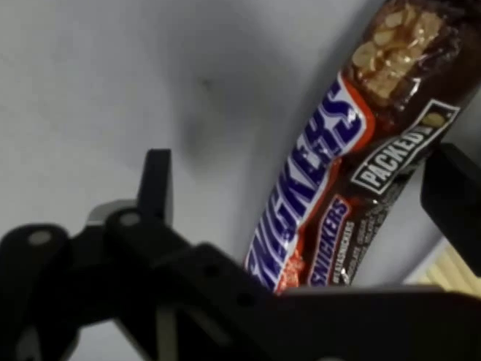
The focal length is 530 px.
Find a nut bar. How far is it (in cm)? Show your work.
Position in the image: (427, 54)
Edge pixels: (323, 100), (422, 159)
Apparent size = √((422 − 323)² + (159 − 100)²) = 115 px
Real size ≈ 3.2 cm
Distance = focal length × real size ÷ apparent size = 530 × 3.2 ÷ 115 = 14.7 cm
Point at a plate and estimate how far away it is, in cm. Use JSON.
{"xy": [54, 12], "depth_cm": 16.5}
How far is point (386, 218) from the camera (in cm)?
17.9
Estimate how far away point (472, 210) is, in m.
0.134
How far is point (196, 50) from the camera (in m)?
0.166
